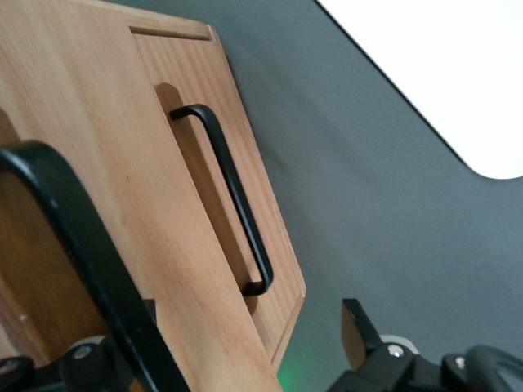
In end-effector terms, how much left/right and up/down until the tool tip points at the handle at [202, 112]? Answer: 3.6 cm left, 10.4 cm up
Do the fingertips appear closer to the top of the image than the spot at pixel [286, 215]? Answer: No
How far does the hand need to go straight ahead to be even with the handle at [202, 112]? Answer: Approximately 8.4 cm
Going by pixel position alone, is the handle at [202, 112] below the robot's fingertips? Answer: No
